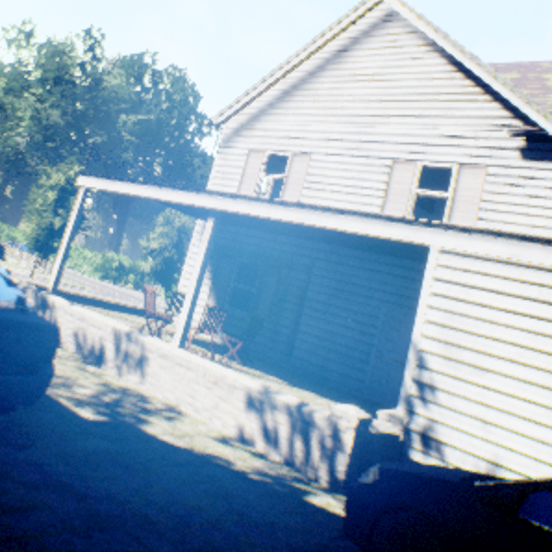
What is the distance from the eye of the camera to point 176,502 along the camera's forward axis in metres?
6.13

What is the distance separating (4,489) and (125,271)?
6611cm

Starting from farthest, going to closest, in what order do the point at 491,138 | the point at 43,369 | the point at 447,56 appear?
the point at 447,56, the point at 491,138, the point at 43,369

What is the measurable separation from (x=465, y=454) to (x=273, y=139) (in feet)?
38.8

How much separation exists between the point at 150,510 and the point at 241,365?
8.39 metres

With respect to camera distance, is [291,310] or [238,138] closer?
[291,310]

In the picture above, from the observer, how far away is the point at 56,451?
6.30 m

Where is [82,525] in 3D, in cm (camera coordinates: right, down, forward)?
(-154, 190, 495)

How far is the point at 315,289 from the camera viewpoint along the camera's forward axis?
55.4 feet

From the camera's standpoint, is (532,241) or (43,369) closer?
(43,369)

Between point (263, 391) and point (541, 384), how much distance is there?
3722 millimetres

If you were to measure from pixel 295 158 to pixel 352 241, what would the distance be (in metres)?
4.19

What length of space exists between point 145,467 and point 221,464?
136cm

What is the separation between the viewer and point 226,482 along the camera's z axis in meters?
7.27

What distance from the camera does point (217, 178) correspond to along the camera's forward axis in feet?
64.7

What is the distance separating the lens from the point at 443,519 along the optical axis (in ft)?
17.9

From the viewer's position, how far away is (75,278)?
5445cm

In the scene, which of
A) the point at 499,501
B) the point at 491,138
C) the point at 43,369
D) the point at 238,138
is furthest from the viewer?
the point at 238,138

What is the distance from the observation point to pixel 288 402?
912 centimetres

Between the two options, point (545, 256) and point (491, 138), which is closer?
point (545, 256)

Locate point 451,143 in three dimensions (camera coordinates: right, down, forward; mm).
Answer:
(4386, -3448, 15458)

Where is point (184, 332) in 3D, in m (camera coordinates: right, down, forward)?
(-1.98, 1.12, 12.83)

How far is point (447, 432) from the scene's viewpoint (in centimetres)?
947
